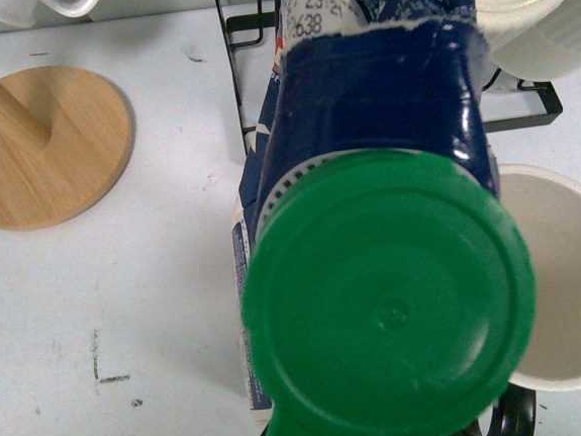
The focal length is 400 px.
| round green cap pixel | <387, 308> |
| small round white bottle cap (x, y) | Not in view |
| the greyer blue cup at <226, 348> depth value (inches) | Not in frame |
